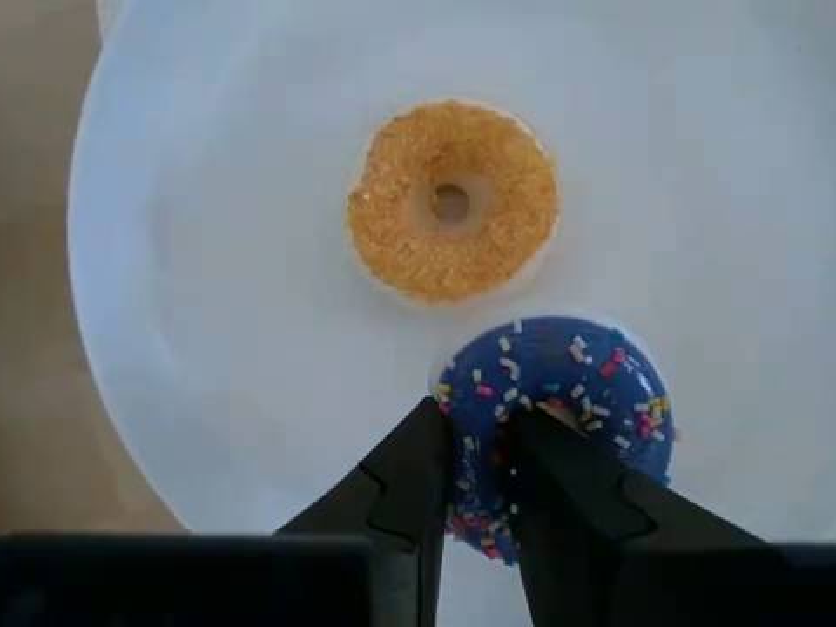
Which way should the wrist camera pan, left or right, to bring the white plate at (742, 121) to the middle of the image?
Right

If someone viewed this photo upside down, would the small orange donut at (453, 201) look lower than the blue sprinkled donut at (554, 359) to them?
Yes

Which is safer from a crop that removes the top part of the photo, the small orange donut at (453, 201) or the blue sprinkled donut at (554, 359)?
The blue sprinkled donut

